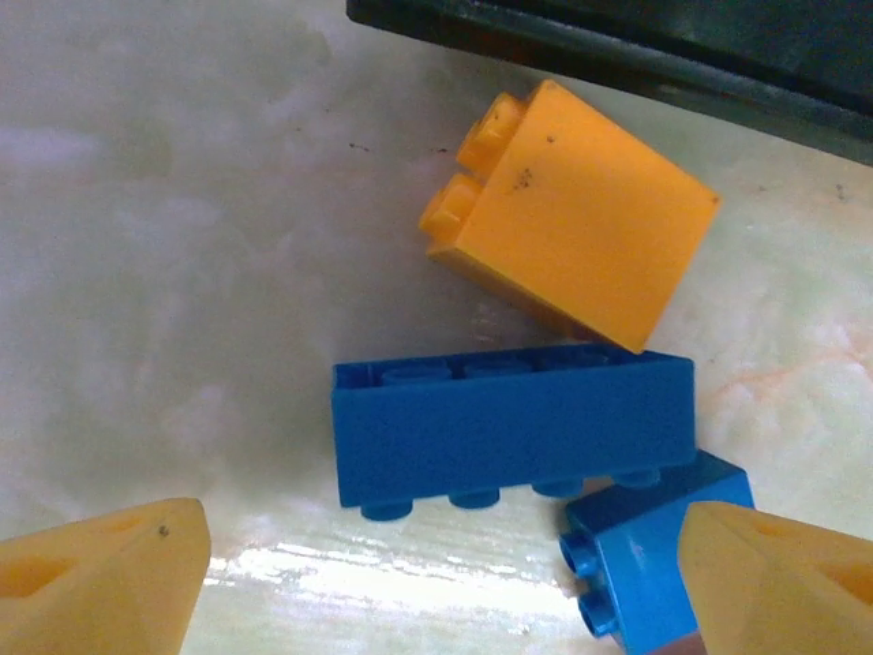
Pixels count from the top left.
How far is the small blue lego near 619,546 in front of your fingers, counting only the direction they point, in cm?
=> Approx. 0.9 cm
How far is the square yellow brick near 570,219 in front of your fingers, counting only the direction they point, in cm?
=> Approx. 1.8 cm
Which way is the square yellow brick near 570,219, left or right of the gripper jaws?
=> Right
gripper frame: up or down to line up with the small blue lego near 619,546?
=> Down
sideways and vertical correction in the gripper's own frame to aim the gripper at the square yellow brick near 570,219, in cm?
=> 2.1 cm right and 4.5 cm up
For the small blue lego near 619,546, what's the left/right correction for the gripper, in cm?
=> 3.8 cm right
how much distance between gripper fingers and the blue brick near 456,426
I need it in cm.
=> Approx. 1.5 cm
